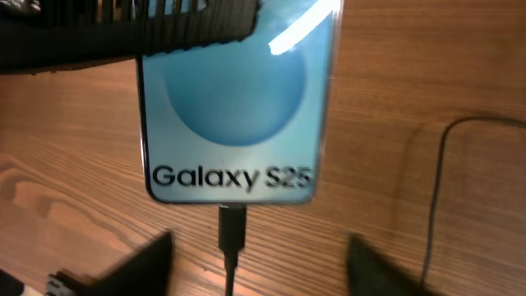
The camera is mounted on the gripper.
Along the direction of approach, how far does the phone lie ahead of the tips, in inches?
1
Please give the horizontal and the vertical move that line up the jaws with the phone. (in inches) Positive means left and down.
[+0, -2]
